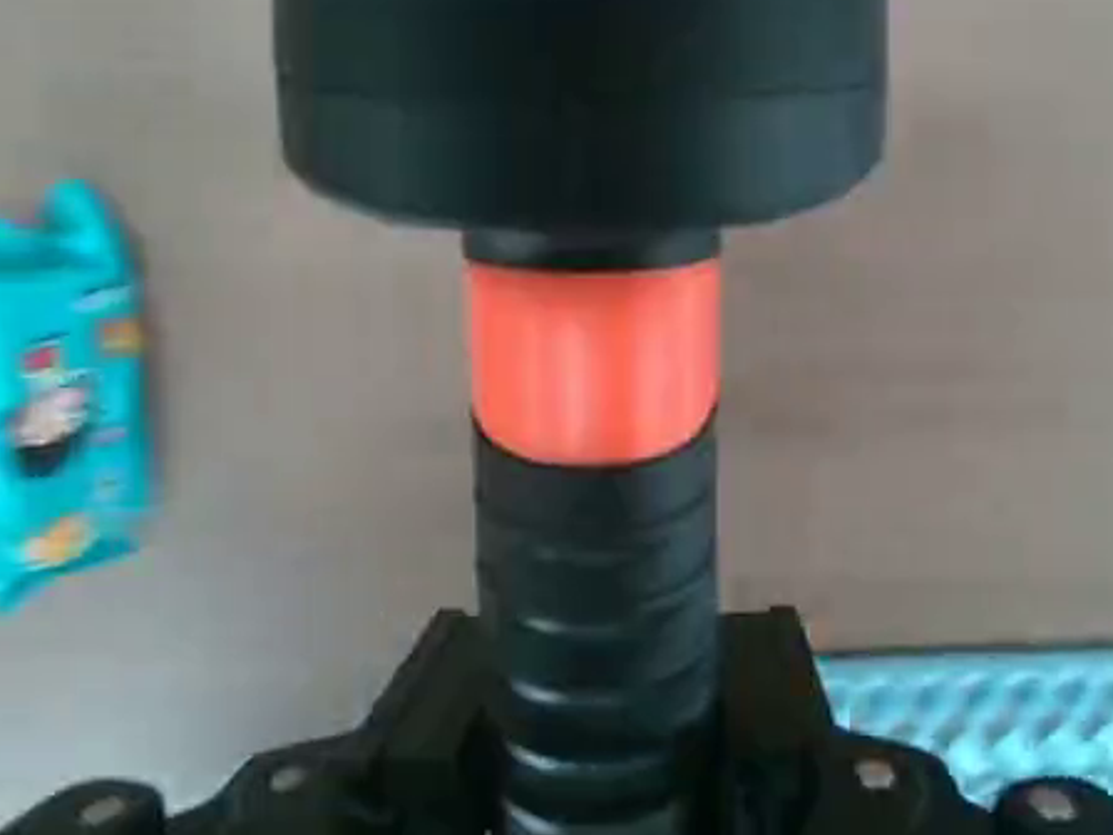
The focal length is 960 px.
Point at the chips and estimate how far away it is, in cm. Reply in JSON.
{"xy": [33, 388], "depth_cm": 28.2}
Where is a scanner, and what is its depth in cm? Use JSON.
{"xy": [585, 68], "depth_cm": 7.1}
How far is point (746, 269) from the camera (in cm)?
33.2
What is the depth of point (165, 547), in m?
0.347
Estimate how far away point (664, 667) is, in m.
0.103
